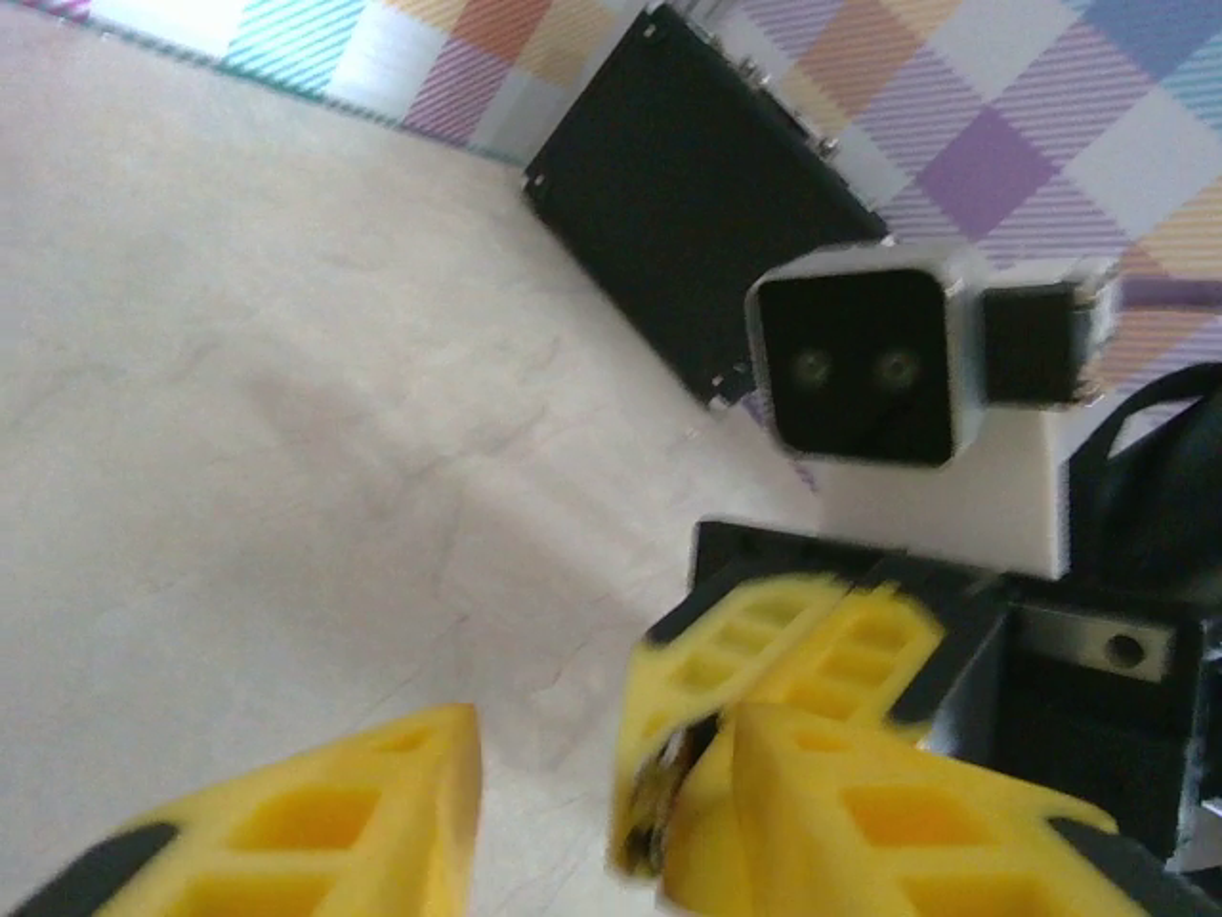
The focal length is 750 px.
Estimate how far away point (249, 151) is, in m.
0.477
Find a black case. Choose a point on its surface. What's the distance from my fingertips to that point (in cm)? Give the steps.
Where the fingertips would meet: pixel (606, 744), depth: about 9.3 cm
Black case: pixel (669, 211), depth: about 65.2 cm
Ahead = object depth - fingertip depth = 65.2 - 9.3 = 55.9 cm
Right of the fingertips: about 5.9 cm
Down from the fingertips: about -25.3 cm
Total distance = sqrt(ahead^2 + right^2 + down^2) = sqrt(55.9^2 + 5.9^2 + (-25.3)^2) = 61.6 cm
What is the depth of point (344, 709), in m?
0.279
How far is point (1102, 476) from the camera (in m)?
0.198
